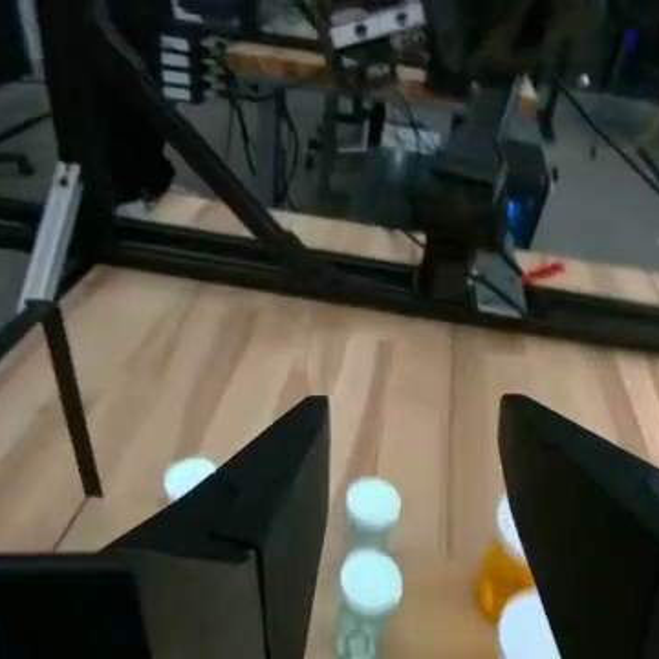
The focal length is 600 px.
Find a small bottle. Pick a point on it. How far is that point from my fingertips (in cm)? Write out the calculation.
Where the fingertips would meet: at (428, 428), depth ~ 10.9 cm
Small bottle: at (368, 577), depth ~ 25.2 cm
Forward = object depth - fingertip depth = 25.2 - 10.9 = 14.3 cm
Right of the fingertips ~ -1.1 cm
Down from the fingertips ~ 8.8 cm
Distance = sqrt(forward**2 + right**2 + down**2) = sqrt(14.3**2 + (-1.1)**2 + 8.8**2) = 16.8 cm
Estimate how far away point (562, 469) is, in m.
0.08
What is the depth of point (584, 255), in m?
2.56
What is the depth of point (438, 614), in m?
0.31
